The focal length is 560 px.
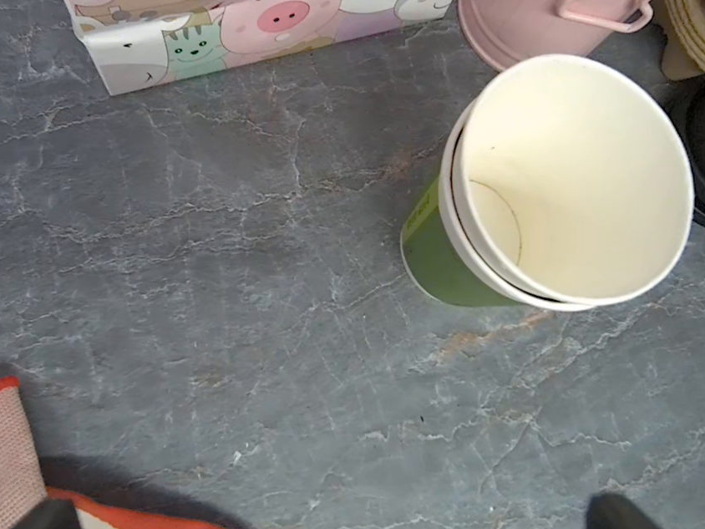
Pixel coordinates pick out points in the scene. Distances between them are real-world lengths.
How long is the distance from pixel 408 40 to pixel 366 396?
0.660ft

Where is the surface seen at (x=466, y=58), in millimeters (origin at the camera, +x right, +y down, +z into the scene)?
(71, -122, 350)

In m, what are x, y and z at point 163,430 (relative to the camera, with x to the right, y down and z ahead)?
(-0.094, 0.076, 0.280)

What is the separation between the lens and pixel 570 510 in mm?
316

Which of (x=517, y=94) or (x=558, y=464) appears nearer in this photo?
(x=517, y=94)

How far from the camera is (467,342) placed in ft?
1.05

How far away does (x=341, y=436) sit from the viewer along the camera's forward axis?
297mm

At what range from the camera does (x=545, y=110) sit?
23.6 centimetres

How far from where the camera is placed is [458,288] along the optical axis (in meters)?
0.27

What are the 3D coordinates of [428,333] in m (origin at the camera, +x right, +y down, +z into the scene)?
(0.041, 0.034, 0.316)

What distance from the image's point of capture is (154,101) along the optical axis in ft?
1.00

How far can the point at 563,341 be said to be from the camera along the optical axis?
331 millimetres

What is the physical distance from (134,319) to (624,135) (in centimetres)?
23.9

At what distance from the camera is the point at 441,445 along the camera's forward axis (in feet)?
1.01

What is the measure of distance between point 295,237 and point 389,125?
0.09 meters

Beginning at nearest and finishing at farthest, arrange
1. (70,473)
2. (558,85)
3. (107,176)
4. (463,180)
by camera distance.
1. (463,180)
2. (558,85)
3. (70,473)
4. (107,176)

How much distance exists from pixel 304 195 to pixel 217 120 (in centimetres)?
6.4

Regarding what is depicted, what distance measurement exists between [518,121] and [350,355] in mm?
140

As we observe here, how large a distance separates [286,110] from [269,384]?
144 millimetres

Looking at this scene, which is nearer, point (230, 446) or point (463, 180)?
point (463, 180)

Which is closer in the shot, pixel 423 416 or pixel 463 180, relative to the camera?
pixel 463 180

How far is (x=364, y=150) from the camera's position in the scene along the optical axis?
1.068 feet

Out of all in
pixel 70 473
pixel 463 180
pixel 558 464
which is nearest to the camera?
pixel 463 180
